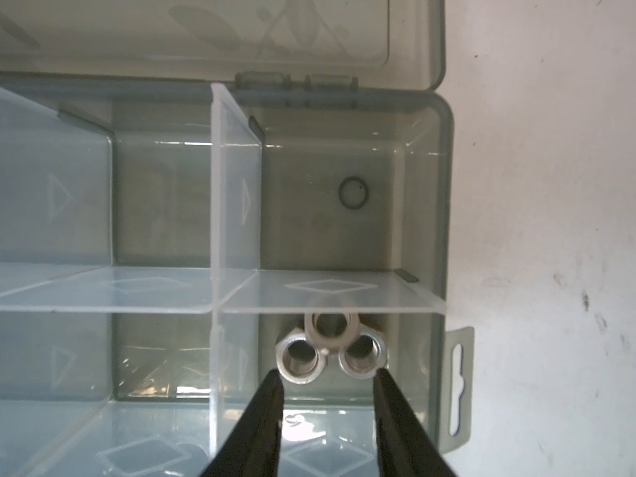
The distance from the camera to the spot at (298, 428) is 0.137 m.
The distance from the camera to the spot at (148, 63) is 0.132 m.
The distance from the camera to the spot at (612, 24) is 0.137 m.
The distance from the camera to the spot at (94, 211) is 0.131 m.
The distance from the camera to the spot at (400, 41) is 0.135 m.
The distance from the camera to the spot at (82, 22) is 0.134 m.
